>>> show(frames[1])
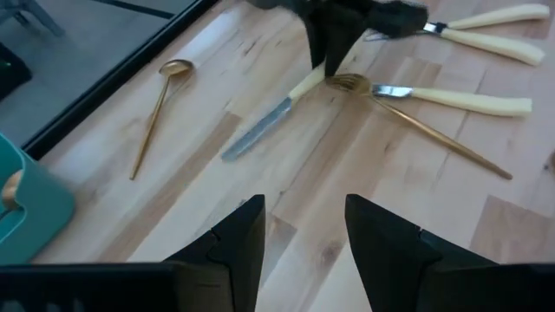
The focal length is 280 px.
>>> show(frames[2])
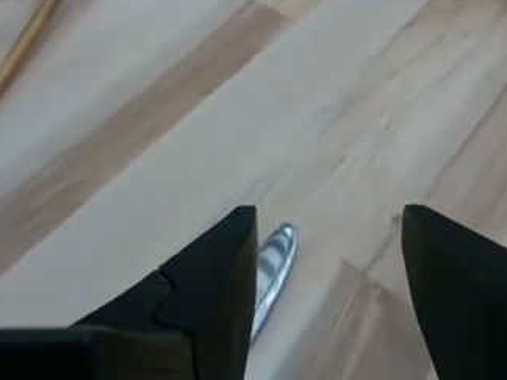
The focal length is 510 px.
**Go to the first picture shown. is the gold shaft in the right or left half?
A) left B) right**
A

